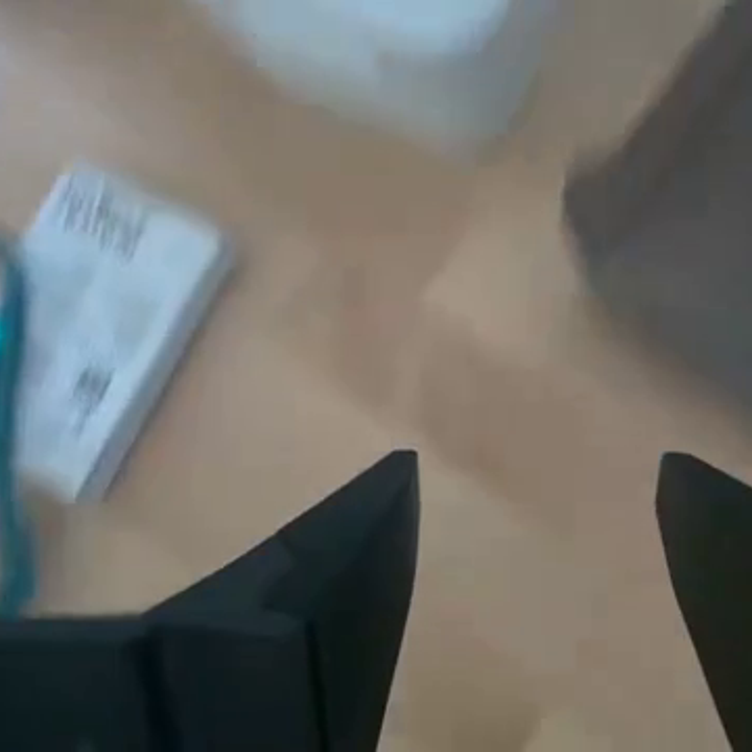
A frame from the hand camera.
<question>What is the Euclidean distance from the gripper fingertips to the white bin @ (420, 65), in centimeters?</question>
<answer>16 cm</answer>
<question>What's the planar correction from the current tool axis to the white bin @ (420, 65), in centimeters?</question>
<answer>left: 3 cm; up: 7 cm</answer>
